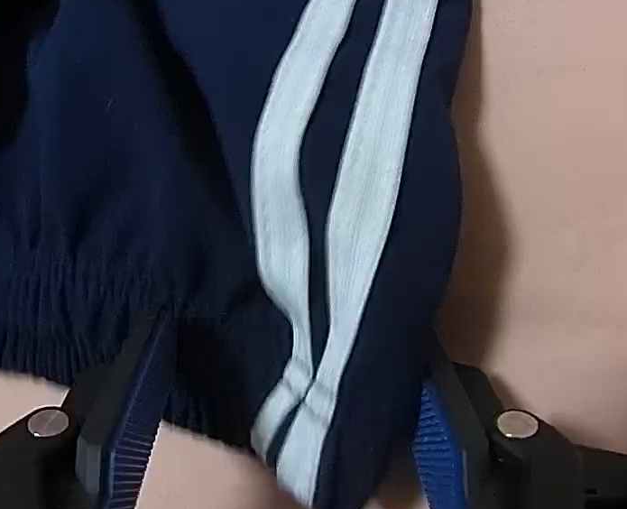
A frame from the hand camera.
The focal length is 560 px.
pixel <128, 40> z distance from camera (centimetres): 16
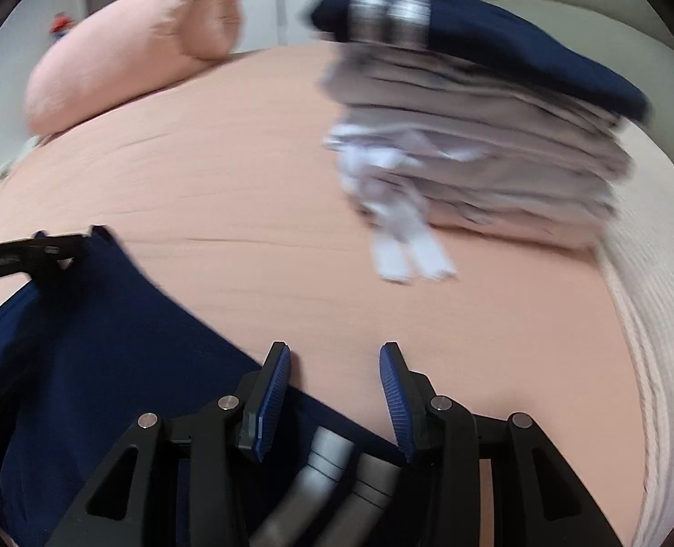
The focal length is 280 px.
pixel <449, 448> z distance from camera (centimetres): 5
